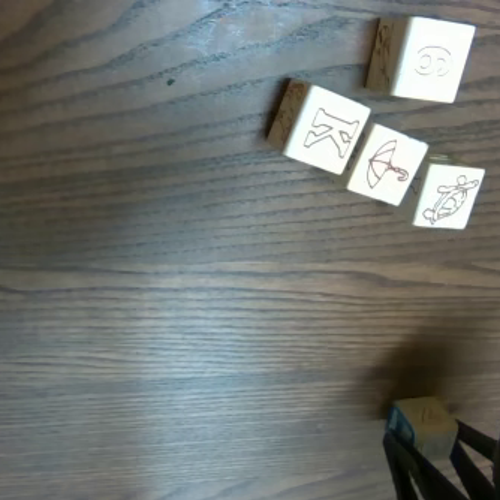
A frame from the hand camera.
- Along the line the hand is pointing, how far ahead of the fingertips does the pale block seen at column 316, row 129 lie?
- 0.135 m.
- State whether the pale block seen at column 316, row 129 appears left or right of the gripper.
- Right.
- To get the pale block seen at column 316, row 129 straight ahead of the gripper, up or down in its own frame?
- Up.
